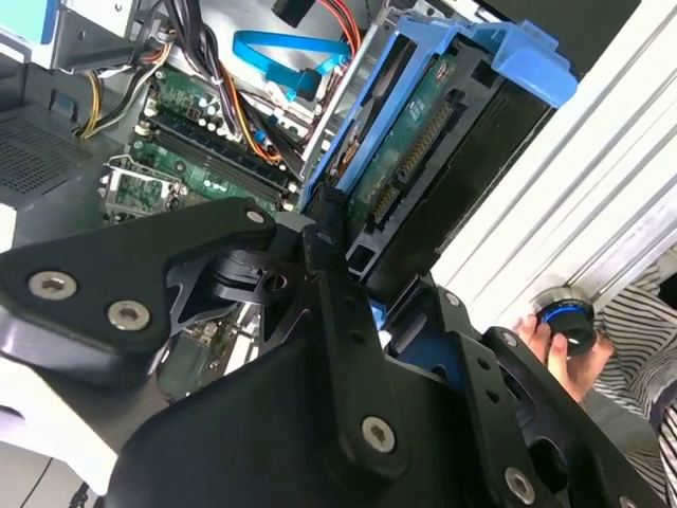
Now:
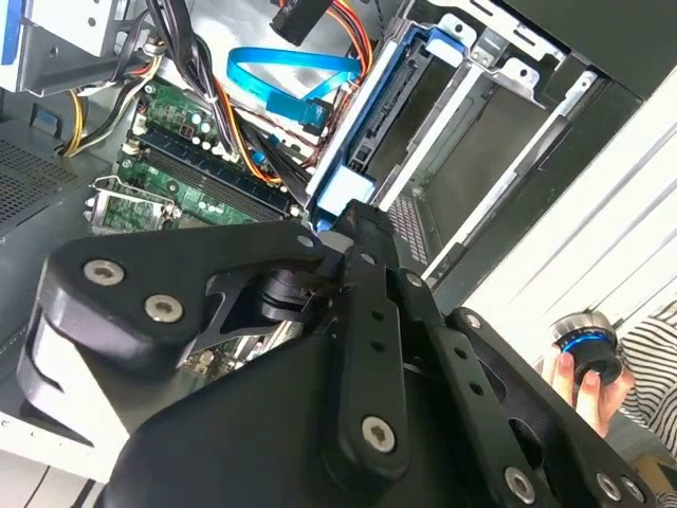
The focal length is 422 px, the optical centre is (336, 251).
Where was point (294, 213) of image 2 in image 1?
[292, 189]
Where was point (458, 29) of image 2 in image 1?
[430, 12]
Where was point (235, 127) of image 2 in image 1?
[238, 108]
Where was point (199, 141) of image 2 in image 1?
[205, 122]
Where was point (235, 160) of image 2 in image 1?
[238, 139]
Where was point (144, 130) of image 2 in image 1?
[155, 112]
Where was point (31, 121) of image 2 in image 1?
[49, 105]
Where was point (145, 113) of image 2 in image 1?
[155, 97]
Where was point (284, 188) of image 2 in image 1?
[282, 166]
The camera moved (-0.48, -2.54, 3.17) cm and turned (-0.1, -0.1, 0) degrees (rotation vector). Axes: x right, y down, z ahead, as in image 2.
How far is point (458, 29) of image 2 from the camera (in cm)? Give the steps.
Same point in image 1: (430, 12)
Lens distortion: small
Corrected for the turn = (430, 12) rotated by (0.1, 0.1, 0) degrees = (431, 11)
Shift in x = 431 - 458 = -27 px
Pixels from centre = 431 - 336 = 95 px
Depth = (focal length × move right - pixels from centre × move ahead) / shift = (422 × (-0.48) - 95 × 3.17) / (-27) = (-202.56 - 301.15) / (-27) = -503.71 / (-27) = 18.7 cm
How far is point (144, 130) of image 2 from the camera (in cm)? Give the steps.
Same point in image 1: (155, 112)
Lens distortion: small
Corrected for the turn = (155, 112) rotated by (0.1, 0.1, 0) degrees = (156, 111)
Shift in y = 111 - 130 = -19 px
Pixels from centre = 111 - 251 = -140 px
Depth = (focal length × move down - pixels from centre × move ahead) / shift = (422 × (-2.54) - (-140) × 3.17) / (-19) = (-1071.88 - (-443.8)) / (-19) = -628.08 / (-19) = 33.1 cm
